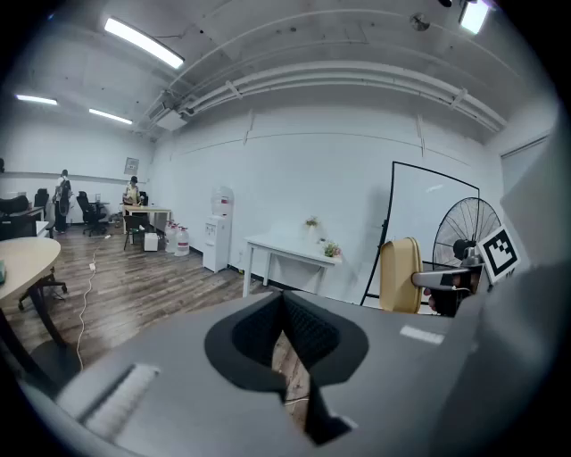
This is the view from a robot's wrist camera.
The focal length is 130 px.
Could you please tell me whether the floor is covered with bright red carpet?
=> No, the floor has a brownish wood-look surface.
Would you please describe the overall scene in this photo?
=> This is a wide fisheye view of an indoor workspace with white walls, pipes along the ceiling and a wood-look floor. A white table stands by the wall near a water dispenser, with desks and chairs on the left and a large fan on the right. Dark gripper parts fill the lower middle of the view.
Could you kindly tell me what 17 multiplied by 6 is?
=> 17 multiplied by 6 is 102.
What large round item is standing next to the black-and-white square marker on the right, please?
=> A large fan
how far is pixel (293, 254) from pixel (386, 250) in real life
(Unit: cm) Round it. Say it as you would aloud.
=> Ninety centimetres.
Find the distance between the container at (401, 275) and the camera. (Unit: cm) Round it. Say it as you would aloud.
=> Twenty centimetres.
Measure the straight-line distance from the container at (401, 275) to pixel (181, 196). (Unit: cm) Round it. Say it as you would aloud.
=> Three hundred fifty-two centimetres.
